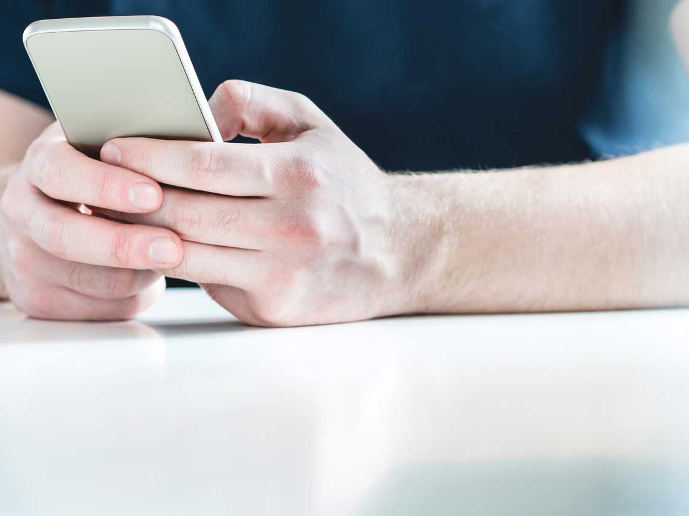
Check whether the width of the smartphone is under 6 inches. yes
